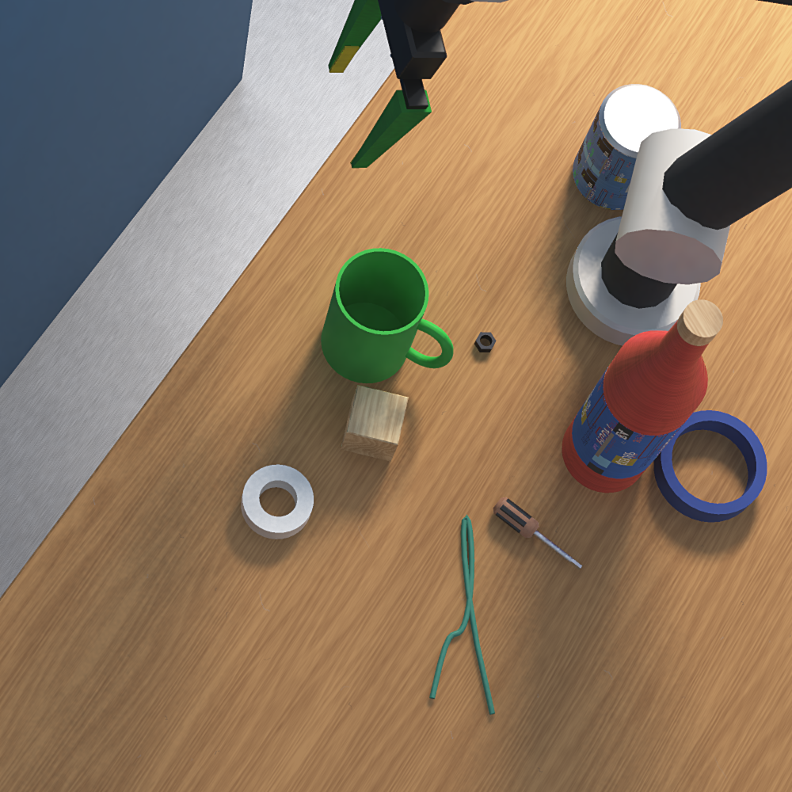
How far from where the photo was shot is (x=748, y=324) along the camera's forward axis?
1.764 m

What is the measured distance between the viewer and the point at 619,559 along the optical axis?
1.667 meters

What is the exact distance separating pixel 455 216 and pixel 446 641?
1.297ft

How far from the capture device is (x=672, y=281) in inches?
63.82

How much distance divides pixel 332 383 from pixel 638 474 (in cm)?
27.5

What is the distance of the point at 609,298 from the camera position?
1.714 m

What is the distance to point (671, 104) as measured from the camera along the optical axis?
1.705 m

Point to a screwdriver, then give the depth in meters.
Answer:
(527,526), 1.647 meters

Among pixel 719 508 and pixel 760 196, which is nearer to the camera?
pixel 760 196

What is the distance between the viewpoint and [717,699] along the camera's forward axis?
1635mm

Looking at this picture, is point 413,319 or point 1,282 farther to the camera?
point 1,282

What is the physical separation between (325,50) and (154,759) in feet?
4.679

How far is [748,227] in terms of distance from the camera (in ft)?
5.904

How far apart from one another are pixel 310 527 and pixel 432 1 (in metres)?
0.463

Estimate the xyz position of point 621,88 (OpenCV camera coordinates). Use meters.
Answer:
(0.198, -0.270, 1.705)

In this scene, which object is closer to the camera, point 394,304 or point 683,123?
point 394,304

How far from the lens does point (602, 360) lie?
5.677ft

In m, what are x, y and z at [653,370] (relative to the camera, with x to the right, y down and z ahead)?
(0.197, -0.020, 1.485)
